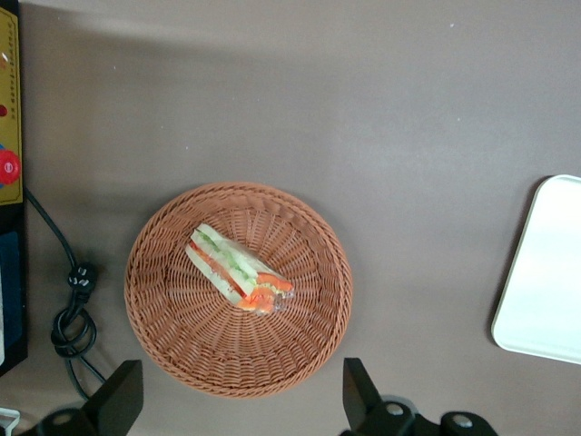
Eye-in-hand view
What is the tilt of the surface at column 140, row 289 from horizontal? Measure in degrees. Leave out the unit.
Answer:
61
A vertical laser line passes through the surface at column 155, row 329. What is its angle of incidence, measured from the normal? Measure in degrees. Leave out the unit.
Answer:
56
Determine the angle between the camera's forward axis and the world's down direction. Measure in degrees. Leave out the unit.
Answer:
8
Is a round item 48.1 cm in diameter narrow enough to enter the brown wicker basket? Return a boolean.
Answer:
false
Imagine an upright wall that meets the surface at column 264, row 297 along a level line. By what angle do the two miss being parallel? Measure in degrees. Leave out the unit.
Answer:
28
